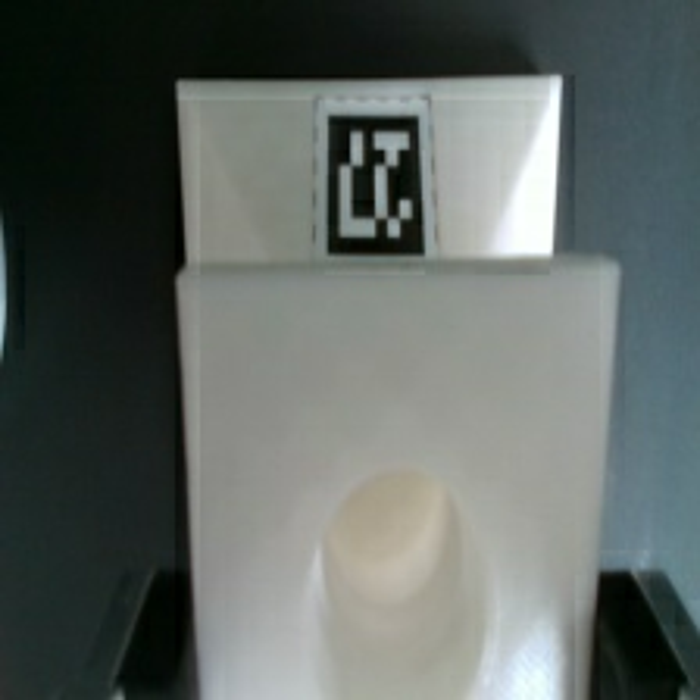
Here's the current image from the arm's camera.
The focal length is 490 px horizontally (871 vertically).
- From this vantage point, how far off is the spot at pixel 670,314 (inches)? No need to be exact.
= 5
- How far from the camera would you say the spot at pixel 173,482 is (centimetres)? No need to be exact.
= 13
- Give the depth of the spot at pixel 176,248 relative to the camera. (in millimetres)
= 125
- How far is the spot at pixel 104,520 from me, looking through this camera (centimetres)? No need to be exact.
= 14
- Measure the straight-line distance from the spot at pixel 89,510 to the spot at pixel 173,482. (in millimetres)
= 23
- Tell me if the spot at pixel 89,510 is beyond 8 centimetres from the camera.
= yes
